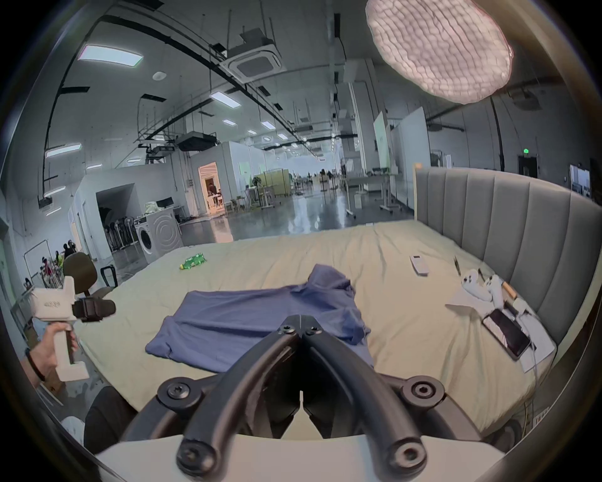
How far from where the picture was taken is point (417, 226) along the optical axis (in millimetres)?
920

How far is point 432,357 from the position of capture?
9.91 inches

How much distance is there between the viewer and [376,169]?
10.731 feet

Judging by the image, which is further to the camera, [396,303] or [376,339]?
[396,303]

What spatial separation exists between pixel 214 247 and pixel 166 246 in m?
1.924

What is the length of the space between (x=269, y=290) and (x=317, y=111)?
860.0cm

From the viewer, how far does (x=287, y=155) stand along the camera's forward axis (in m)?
7.100

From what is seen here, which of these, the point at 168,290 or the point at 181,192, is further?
the point at 181,192

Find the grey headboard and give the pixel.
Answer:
(508, 227)

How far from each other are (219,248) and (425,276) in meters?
1.178

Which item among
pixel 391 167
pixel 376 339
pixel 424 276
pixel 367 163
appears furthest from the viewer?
pixel 367 163

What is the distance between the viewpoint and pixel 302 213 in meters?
4.234

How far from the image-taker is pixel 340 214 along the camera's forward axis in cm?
362.3

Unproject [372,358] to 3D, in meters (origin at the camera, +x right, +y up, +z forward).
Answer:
(0.149, -0.245, 0.301)

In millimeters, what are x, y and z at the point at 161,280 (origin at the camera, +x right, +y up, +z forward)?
(-794, -220, 789)

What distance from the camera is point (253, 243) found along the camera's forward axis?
1.137 m

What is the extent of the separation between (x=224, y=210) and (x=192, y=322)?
24.029ft

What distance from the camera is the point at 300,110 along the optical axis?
22.006 feet
